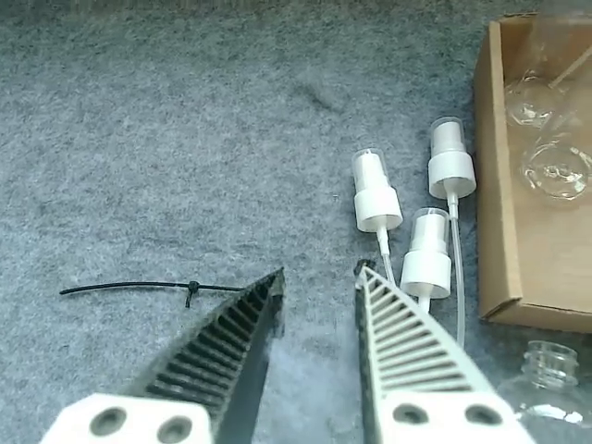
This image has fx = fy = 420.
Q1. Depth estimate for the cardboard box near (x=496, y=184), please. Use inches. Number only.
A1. 7.5

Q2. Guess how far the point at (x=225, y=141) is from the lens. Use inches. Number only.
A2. 10.2

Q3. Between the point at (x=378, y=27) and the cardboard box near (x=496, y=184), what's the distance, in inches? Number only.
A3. 5.9

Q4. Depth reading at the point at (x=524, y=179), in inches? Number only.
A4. 8.8

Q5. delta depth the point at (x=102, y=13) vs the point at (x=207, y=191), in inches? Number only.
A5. 2.9

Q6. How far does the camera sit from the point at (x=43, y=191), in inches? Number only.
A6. 10.2

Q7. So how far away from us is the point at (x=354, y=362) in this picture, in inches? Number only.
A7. 7.8

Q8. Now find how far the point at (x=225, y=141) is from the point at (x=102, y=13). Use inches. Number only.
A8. 6.4

